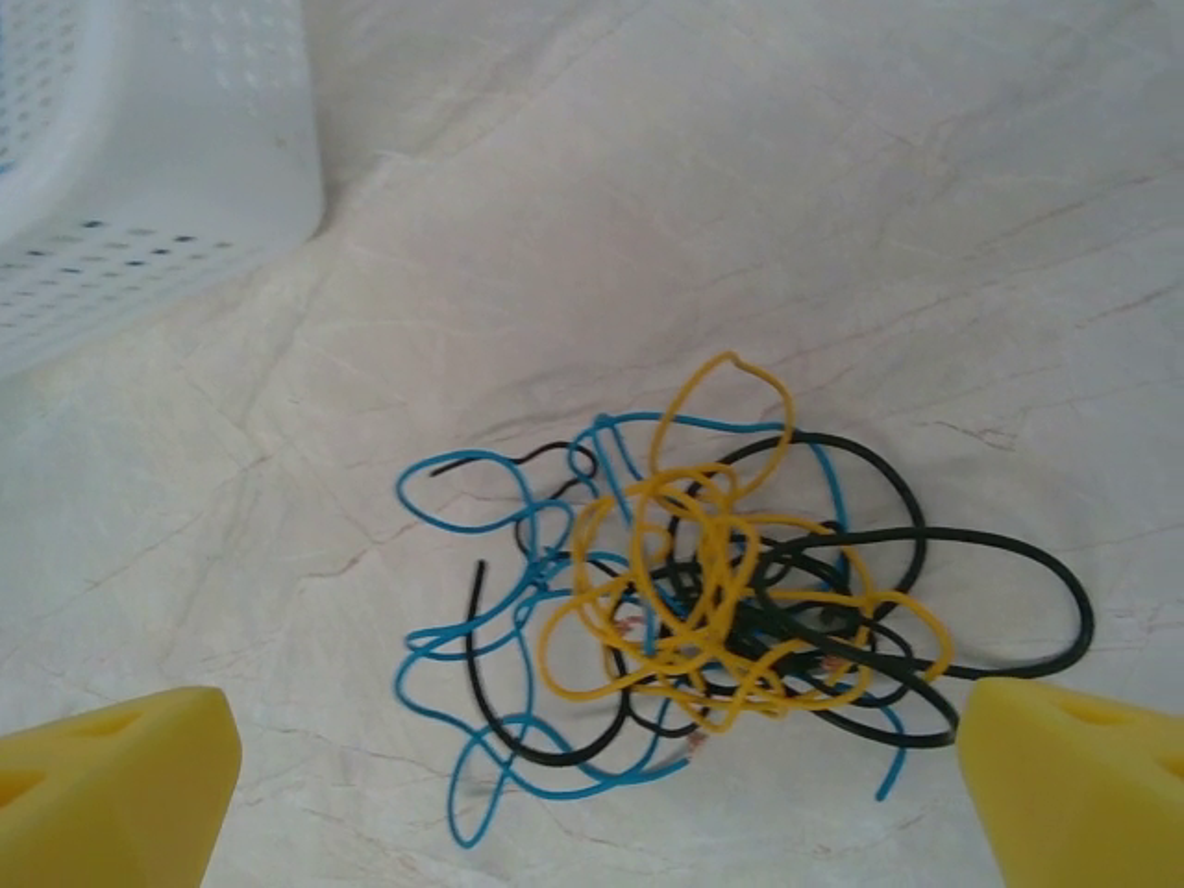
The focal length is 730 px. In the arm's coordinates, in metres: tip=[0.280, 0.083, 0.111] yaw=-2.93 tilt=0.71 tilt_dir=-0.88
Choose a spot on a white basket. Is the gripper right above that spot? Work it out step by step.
White basket: pixel (161, 165)
Going straight down, the gripper lands at: (699, 663)
Error right in the image ≈ -0.115 m
Error up in the image ≈ 0.114 m
Image right, in the arm's axes = (cos(yaw), sin(yaw)) = (cos(-2.93), sin(-2.93)) = (-0.978, -0.210)
Image up, in the arm's axes = (-sin(yaw), cos(yaw)) = (0.210, -0.978)
Move = error right * image right + error up * image up = -0.115 * (-0.978, -0.210) + 0.114 * (0.210, -0.978) = (0.136, -0.087) m
New position = tip + move = (0.280, 0.083) + (0.136, -0.087) = (0.416, -0.004) m
Distance to move = sqrt(0.136^2 + (-0.087)^2) = 0.161 m
Lined up (within 0.02 m)? 0.161 >= 0.02, so no
